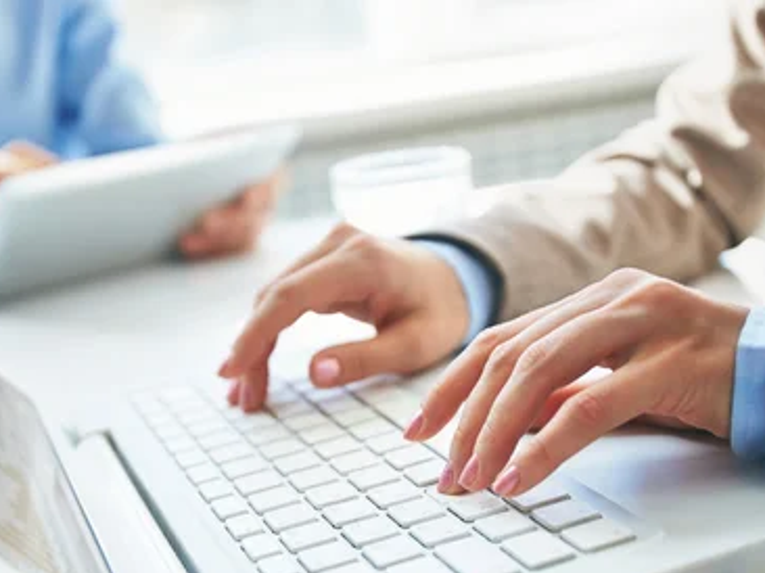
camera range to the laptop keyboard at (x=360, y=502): 528 mm
